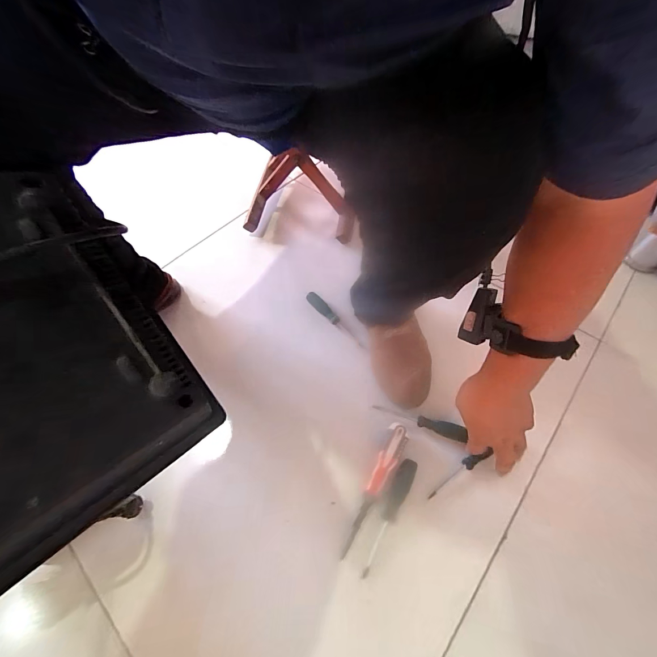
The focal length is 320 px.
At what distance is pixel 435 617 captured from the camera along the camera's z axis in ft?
1.317

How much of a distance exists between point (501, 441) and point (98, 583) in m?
0.553

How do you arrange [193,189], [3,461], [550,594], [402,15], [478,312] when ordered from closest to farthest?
[402,15]
[3,461]
[478,312]
[550,594]
[193,189]

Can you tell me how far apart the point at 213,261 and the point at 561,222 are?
654 millimetres

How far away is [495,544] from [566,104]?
0.497 meters

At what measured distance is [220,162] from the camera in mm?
771

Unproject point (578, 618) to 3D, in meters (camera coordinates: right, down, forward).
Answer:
(0.324, 0.374, 0.423)

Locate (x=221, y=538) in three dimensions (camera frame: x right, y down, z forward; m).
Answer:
(-0.149, 0.293, 0.464)

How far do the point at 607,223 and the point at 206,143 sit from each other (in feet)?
2.583

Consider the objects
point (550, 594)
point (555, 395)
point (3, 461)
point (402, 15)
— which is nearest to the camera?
point (402, 15)

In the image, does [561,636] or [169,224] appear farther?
[169,224]

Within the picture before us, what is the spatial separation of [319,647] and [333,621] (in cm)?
2.9

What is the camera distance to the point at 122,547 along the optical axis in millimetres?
454

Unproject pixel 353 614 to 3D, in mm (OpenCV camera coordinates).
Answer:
(31, 344, 400)

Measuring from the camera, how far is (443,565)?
0.428 meters

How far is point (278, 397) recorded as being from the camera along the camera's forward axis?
2.083 ft

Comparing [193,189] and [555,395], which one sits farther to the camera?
[193,189]

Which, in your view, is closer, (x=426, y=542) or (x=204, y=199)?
(x=426, y=542)

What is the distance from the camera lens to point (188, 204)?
2.354 feet

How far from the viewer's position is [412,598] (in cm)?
41.1

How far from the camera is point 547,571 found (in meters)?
0.450

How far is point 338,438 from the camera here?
55.5 cm

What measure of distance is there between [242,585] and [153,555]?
129mm
